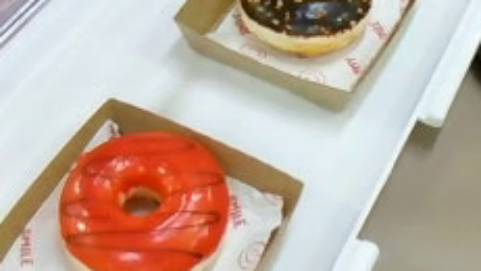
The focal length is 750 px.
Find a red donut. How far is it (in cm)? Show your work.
Location: (146, 199)
Edge pixels: (61, 210), (228, 210)
Span in pixels = 228 − 61 = 167 px
Actual span ≈ 9.0 cm
Depth = focal length × actual span ÷ span in pixels = 750 × 9.0 ÷ 167 = 40.4 cm
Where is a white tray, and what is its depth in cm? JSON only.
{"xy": [98, 42], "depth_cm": 50.3}
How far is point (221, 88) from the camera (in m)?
0.49
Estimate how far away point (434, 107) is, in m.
0.47
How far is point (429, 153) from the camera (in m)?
0.48
